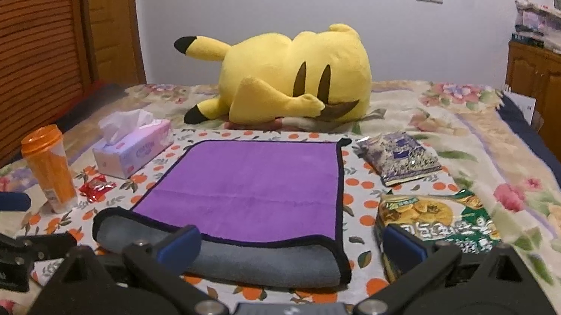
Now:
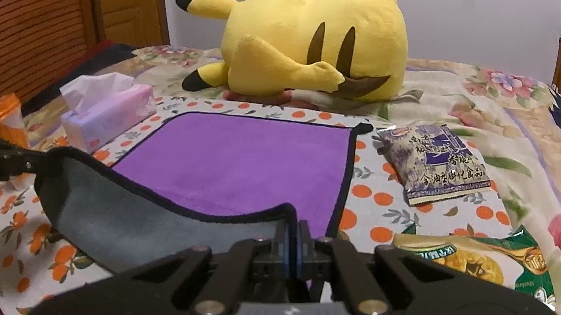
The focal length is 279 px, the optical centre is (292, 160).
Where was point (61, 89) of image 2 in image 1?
[99, 123]
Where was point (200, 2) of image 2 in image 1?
[198, 46]
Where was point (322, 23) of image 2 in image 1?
[304, 62]
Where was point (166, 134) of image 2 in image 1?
[191, 159]
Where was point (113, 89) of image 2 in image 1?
[138, 123]
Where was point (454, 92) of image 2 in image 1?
[412, 107]
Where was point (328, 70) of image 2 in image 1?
[312, 100]
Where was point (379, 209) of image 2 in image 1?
[366, 191]
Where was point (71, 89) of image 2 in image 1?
[108, 123]
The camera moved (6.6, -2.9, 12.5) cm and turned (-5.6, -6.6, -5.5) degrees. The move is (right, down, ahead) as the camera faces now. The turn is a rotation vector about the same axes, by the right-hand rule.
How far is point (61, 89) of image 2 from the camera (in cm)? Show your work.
Same point in image 1: (99, 123)
Lens distortion: too large to triangulate
Estimated depth ≈ 30.0 cm
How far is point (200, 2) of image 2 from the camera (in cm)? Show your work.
Same point in image 1: (198, 46)
Lens distortion: too large to triangulate
Estimated depth ≈ 52.4 cm
